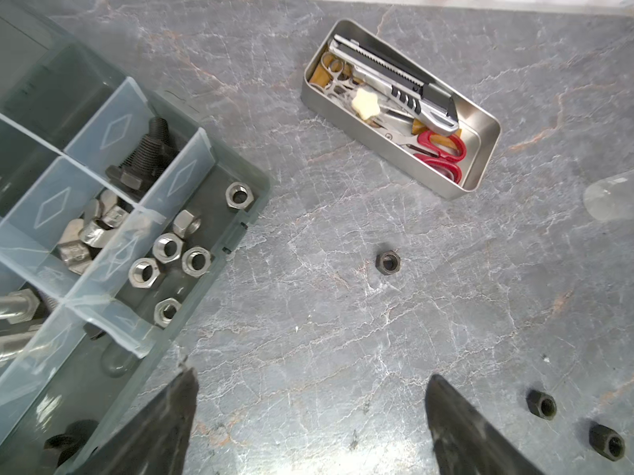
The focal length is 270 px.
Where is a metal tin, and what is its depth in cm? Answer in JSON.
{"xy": [478, 135], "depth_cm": 29.6}
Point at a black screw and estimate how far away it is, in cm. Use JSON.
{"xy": [146, 158], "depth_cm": 21.3}
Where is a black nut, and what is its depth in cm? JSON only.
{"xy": [388, 261], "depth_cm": 26.4}
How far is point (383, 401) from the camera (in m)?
0.247
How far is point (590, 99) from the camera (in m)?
0.338
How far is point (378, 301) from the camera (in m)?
0.261
